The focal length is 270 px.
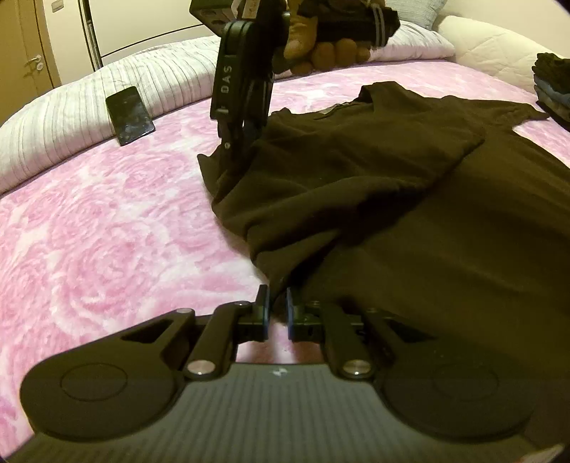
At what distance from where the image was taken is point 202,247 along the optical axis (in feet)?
0.689

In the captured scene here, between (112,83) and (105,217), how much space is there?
1.322 feet

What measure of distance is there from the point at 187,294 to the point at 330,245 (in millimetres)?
105

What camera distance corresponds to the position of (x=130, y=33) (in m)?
1.106

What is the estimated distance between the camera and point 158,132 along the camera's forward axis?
0.408m

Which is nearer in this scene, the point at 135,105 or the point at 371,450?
the point at 371,450

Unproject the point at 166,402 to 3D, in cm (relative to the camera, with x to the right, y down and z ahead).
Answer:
(-2.5, 3.7, 4.6)

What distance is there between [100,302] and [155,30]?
1.803 metres

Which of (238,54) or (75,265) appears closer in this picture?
(238,54)

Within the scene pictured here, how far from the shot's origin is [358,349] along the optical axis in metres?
0.067

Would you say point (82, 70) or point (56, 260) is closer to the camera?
point (56, 260)

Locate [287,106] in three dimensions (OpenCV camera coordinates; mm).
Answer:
(9, -213, 412)

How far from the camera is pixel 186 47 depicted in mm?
540

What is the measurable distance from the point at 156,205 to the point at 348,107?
31.4cm

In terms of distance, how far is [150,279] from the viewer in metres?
0.189

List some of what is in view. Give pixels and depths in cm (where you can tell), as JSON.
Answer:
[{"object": "black phone", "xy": [130, 116], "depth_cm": 42.6}, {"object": "pink rose bedspread", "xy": [106, 232], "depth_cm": 23.8}, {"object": "white ribbed quilt", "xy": [53, 131]}, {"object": "dark brown shirt", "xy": [356, 171]}]

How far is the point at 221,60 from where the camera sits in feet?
0.492

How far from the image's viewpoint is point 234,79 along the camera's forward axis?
0.154m
